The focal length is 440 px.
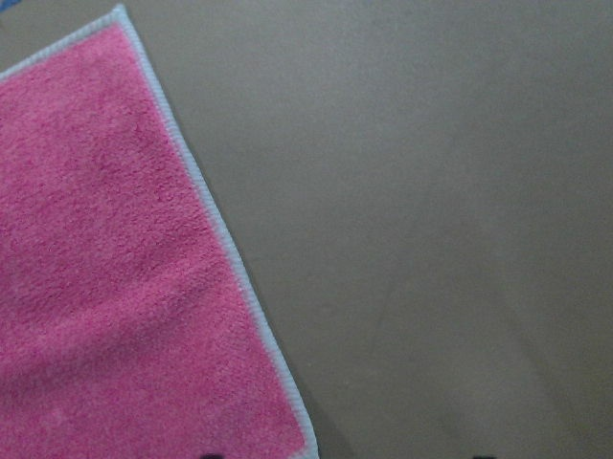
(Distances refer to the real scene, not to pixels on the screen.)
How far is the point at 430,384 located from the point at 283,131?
5.41 inches

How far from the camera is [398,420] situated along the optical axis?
20.1 centimetres

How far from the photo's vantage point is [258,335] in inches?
8.25

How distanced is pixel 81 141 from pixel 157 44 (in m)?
0.06

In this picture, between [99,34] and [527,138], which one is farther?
[99,34]

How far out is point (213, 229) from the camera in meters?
0.22

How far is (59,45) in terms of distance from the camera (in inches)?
9.19

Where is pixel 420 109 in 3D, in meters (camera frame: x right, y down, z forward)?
(0.053, -0.056, 0.210)

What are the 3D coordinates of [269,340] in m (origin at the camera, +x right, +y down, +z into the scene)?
(-0.018, 0.053, 0.209)

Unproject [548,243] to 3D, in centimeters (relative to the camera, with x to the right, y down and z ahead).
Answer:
(10.8, 0.7, 19.9)

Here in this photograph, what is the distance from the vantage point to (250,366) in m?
0.21

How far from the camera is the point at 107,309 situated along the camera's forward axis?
21.7cm

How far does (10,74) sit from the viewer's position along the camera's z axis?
235 millimetres

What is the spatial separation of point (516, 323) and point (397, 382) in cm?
5.9

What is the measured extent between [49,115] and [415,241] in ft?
0.65

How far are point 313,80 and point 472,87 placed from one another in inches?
2.96

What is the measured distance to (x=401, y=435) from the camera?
0.20 metres

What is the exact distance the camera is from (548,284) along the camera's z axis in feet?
0.65

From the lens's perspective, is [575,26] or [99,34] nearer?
[575,26]

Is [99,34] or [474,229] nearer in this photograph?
[474,229]

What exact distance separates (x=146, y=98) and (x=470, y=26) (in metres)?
0.16
